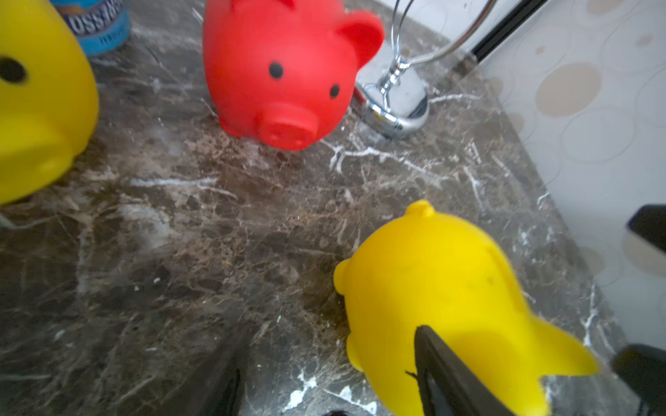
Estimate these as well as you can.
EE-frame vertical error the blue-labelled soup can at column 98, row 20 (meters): up by 0.120
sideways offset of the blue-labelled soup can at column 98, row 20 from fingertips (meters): left by 0.144
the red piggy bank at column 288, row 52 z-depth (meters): 0.120
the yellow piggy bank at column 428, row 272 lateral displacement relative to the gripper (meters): right by 0.049
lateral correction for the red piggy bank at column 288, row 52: left
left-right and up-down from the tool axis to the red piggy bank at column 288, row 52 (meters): left by 0.022, up by 0.100
